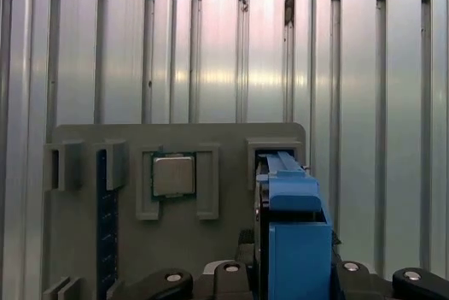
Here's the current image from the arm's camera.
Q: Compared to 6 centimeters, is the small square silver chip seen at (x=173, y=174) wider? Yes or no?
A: no
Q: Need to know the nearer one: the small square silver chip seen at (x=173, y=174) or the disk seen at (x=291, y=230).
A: disk
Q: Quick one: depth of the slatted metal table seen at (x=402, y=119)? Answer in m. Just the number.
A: 0.292
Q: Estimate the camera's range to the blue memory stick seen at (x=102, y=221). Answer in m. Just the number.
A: 0.253
